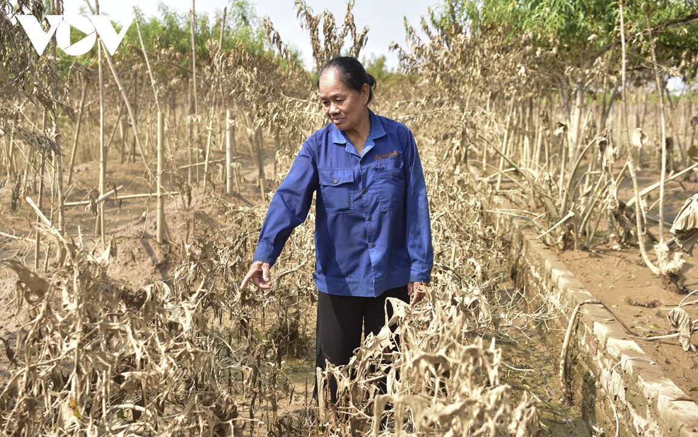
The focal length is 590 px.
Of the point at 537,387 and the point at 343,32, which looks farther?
the point at 343,32

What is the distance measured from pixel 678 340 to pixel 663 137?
1.65 m

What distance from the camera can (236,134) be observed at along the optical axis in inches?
779

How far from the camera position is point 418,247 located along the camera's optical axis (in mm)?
2411

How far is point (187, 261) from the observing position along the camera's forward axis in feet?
8.46

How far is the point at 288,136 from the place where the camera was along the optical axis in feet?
18.8

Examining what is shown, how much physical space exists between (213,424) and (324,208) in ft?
3.15

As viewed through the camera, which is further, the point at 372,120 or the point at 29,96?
the point at 29,96

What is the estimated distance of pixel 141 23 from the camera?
1178 centimetres

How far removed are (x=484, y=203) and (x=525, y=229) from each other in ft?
1.99

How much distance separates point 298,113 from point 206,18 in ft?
24.2

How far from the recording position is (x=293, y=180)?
239cm

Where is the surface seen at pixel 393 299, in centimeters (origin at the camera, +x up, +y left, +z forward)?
(-29, -16, 210)

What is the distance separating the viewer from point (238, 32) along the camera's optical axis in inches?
474

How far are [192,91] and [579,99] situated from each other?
28.7 feet

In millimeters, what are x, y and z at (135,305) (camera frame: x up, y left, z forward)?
(-302, 740, 2043)

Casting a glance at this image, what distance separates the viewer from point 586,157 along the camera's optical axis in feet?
48.2

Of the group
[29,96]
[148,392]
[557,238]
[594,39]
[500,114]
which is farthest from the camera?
[500,114]

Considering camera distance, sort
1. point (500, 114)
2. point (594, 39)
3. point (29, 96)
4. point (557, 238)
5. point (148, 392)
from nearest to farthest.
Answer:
point (148, 392) < point (29, 96) < point (557, 238) < point (594, 39) < point (500, 114)

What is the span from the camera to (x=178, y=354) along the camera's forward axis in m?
1.82

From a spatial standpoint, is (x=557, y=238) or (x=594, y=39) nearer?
(x=557, y=238)

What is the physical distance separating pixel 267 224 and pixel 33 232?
15.0 feet

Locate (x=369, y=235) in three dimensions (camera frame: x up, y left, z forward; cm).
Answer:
(-7, -8, 241)
